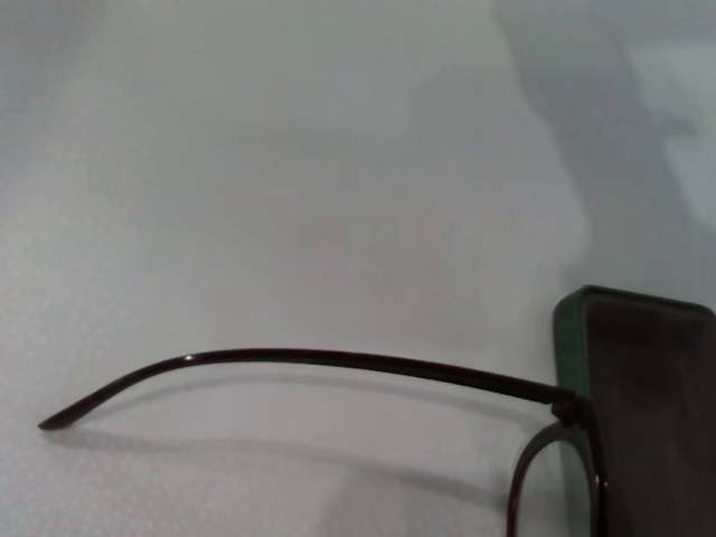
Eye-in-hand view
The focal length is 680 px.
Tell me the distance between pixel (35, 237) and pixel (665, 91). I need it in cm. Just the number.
26.9
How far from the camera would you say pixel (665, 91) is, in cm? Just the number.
31.2
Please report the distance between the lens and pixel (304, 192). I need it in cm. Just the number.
23.3
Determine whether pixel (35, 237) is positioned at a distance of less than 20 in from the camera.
Yes.
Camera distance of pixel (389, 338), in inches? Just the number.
8.8
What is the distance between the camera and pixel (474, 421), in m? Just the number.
0.221
